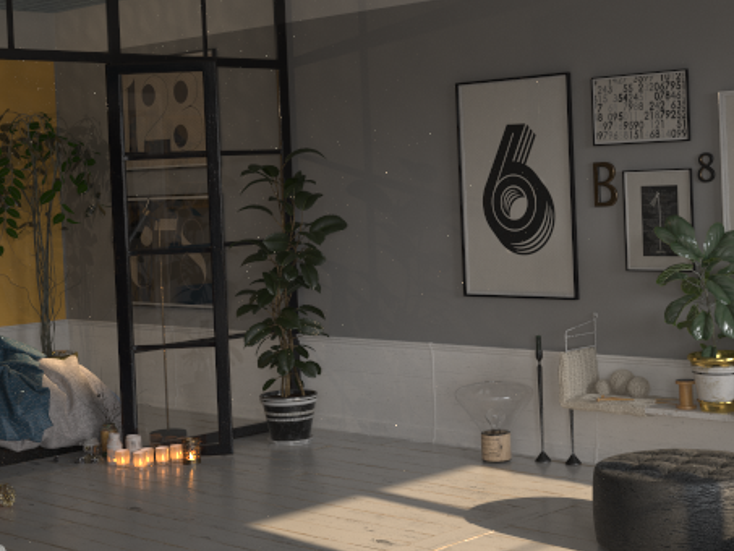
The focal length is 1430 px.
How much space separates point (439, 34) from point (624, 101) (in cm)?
138

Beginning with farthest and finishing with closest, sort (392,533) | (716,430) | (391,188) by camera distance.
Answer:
(391,188) → (716,430) → (392,533)

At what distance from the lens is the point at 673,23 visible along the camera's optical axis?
7.22m

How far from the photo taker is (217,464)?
27.1 feet

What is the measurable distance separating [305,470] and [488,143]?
210 cm

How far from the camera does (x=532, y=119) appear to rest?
7880 mm

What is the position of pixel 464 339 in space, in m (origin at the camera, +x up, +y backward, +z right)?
(-0.37, -8.39, 0.57)

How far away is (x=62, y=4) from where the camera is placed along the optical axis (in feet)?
26.5

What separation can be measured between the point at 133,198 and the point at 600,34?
2852 mm

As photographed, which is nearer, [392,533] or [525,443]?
[392,533]

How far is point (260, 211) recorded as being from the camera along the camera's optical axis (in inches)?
361

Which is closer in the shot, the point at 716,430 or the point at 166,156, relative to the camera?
the point at 716,430

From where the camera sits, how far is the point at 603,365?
770cm

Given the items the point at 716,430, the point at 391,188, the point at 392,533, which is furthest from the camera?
the point at 391,188

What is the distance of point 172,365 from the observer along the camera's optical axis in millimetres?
8439

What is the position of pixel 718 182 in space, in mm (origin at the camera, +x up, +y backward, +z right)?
(467, -7115, 1760)

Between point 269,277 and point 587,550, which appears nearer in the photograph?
point 587,550

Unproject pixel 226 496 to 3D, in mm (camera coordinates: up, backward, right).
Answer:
(-1124, -7389, -717)

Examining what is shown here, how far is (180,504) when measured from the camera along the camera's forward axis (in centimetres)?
725

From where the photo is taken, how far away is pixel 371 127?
8.80 metres

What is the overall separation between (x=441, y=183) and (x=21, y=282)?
13.2 ft

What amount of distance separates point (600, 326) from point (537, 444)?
816mm

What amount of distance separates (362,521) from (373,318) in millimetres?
2352
